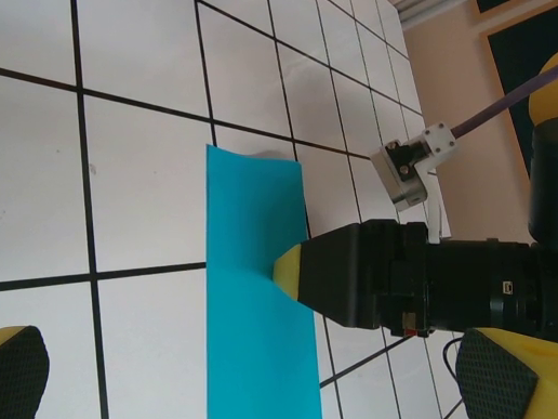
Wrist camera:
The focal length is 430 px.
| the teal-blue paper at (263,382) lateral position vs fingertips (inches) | 0.4 to the right |
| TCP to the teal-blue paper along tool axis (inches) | 5.0 |
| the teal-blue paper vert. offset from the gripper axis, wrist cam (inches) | 6.5 down |
